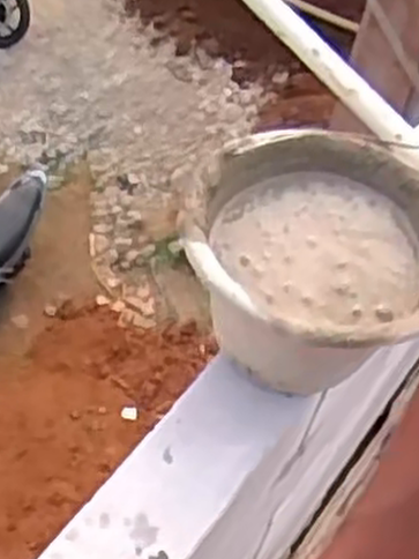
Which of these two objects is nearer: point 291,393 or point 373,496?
point 373,496

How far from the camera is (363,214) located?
35.25 inches

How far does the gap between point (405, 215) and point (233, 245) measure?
0.550ft

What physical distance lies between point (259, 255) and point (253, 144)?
0.11 metres

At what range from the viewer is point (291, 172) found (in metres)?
0.90

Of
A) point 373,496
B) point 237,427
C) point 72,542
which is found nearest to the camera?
point 373,496

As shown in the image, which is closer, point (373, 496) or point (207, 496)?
point (373, 496)

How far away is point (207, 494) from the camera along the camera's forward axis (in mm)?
826

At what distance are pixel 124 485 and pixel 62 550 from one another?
0.272 ft

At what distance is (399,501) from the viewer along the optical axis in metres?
0.45

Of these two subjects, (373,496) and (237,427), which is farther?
(237,427)

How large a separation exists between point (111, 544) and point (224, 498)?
0.12 m

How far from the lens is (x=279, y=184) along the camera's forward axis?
0.89 m

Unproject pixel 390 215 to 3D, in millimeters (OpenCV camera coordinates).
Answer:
(173, -60, 893)

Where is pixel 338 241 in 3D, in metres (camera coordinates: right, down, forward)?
(0.121, -0.034, 0.870)

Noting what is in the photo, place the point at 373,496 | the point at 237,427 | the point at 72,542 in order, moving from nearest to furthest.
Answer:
1. the point at 373,496
2. the point at 72,542
3. the point at 237,427

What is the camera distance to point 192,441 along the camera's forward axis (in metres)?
0.85

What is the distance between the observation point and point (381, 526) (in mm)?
454

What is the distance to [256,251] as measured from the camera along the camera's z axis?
0.86 meters

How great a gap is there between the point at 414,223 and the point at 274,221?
13.2 centimetres

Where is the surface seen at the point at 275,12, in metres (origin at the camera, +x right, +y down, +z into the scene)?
(0.084, -0.344, 1.221)

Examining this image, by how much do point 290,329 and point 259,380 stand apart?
154mm

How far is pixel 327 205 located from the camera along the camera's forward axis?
0.90 meters
